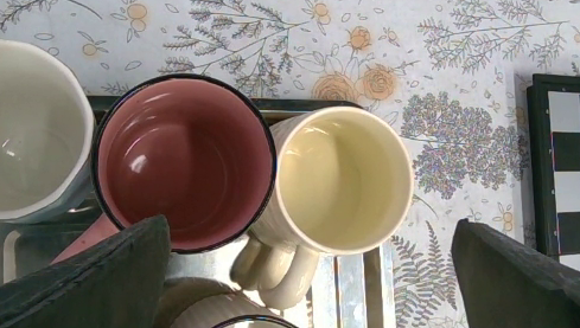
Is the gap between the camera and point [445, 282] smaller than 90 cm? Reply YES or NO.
YES
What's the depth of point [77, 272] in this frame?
It's 10 cm away.
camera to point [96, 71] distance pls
Around 35 cm.
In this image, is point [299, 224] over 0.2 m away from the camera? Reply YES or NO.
YES
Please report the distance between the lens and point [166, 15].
Maybe 37 cm.
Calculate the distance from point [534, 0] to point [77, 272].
roughly 49 cm
